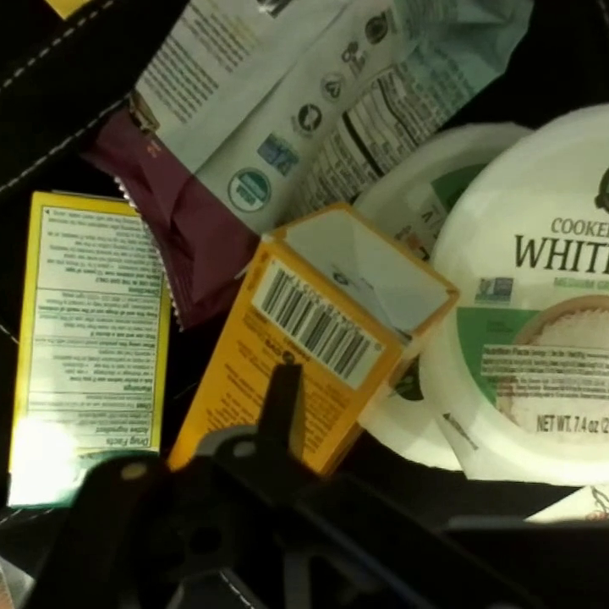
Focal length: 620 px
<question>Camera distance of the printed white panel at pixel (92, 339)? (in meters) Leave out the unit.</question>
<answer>0.210</answer>
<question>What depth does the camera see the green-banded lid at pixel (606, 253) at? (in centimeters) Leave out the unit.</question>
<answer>21.4</answer>
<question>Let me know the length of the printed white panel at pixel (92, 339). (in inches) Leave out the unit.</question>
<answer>3.1</answer>
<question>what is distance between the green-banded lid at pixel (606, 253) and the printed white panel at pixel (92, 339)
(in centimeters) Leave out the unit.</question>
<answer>17.8</answer>
